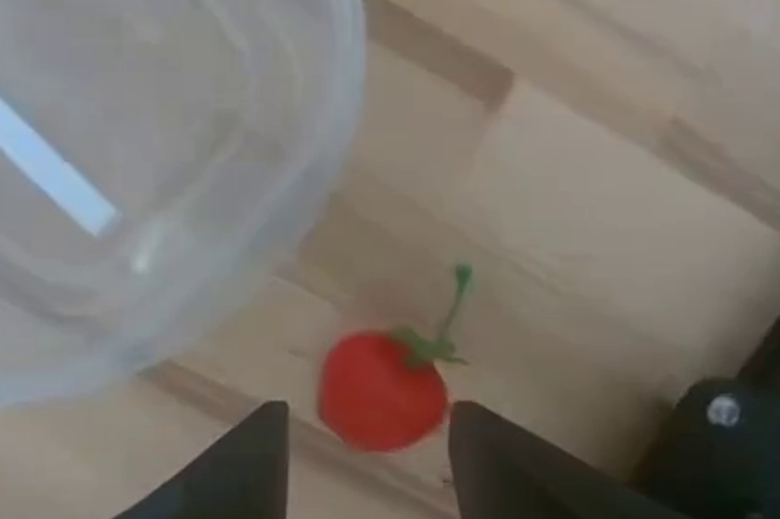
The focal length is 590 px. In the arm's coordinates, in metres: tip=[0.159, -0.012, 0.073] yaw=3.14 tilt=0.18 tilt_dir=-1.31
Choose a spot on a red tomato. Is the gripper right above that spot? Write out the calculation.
Red tomato: pixel (383, 388)
Going straight down, the gripper lands at: (366, 324)
Offset right in the picture ≈ 0.005 m
Offset up in the picture ≈ -0.015 m
Picture right, in the arm's axes = (cos(yaw), sin(yaw)) = (cos(3.14), sin(3.14)) = (-1.000, 0.002)
Picture up, in the arm's axes = (-sin(yaw), cos(yaw)) = (-0.002, -1.000)
Move = offset right * picture right + offset up * picture up = 0.005 * (-1.000, 0.002) + (-0.015) * (-0.002, -1.000) = (-0.005, 0.015) m
New position = tip + move = (0.159, -0.012) + (-0.005, 0.015) = (0.154, 0.003) m
Distance to move = sqrt((-0.005)^2 + 0.015^2) = 0.016 m
Lined up (within 0.02 m)? 0.016 < 0.02, so yes
